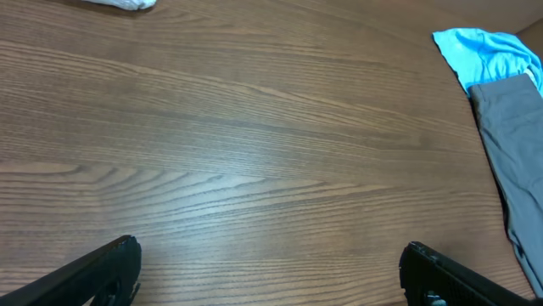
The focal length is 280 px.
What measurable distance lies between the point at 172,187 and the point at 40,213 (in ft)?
0.489

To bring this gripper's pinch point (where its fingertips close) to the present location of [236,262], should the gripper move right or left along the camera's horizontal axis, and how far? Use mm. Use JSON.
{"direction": "left", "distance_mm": 49}

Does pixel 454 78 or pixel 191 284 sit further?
pixel 454 78

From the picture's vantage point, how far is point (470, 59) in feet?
2.403

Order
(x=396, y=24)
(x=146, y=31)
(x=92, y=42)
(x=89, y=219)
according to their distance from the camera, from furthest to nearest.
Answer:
1. (x=396, y=24)
2. (x=146, y=31)
3. (x=92, y=42)
4. (x=89, y=219)

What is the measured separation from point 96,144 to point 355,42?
53.4 centimetres

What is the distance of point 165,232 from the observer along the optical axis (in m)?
0.361

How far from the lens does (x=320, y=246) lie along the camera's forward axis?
43.3cm

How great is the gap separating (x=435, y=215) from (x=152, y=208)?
0.513m

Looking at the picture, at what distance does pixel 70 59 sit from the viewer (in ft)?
1.254

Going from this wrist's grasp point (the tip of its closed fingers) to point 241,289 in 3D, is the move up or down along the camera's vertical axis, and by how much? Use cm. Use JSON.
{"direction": "down", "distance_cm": 15.0}

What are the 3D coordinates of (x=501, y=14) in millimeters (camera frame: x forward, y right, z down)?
(802, 674, -410)

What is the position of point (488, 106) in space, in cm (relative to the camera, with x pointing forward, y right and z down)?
(66.3, 52.5, -11.5)

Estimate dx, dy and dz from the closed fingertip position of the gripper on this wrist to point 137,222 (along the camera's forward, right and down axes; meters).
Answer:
(0.257, -0.173, 0.054)

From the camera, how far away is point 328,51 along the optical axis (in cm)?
56.6

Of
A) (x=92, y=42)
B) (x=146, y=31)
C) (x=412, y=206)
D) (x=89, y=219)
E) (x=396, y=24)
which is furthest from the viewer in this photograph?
(x=396, y=24)

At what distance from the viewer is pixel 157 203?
36.8cm

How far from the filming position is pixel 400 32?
671 millimetres

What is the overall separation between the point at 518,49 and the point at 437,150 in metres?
0.438

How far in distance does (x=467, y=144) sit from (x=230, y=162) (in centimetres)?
56.6

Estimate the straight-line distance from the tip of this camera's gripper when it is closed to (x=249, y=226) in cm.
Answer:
31.8

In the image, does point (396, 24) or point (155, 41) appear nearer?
point (155, 41)

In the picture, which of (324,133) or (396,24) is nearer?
(324,133)

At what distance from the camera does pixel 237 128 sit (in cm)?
44.2

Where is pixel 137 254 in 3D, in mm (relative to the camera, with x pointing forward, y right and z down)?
(93, -46, 34)

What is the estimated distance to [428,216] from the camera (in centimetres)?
53.0

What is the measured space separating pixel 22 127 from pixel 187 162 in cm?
20.3
